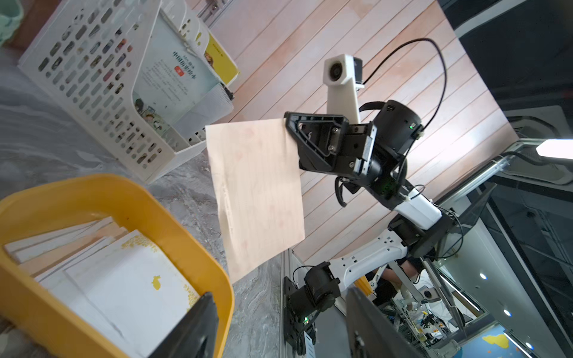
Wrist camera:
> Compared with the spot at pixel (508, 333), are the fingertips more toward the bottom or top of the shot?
The fingertips are closer to the top edge than the spot at pixel (508, 333).
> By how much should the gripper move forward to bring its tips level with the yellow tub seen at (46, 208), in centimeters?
Looks like 10.2 centimeters.
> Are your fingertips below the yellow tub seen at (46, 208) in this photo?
Yes.
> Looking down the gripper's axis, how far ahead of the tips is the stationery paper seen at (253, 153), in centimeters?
12.1 centimeters.
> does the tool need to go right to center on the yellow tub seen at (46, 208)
No.
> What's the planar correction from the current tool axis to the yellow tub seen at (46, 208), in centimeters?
The alignment correction needed for the yellow tub seen at (46, 208) in the tool frame is 23.0 centimeters left and 2.0 centimeters down.
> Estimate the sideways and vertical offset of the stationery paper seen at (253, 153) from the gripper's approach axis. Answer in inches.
In the gripper's own frame, pointing the fingers straight at the stationery paper seen at (253, 153) calls for a shift of 1.0 inches left and 1.0 inches up.
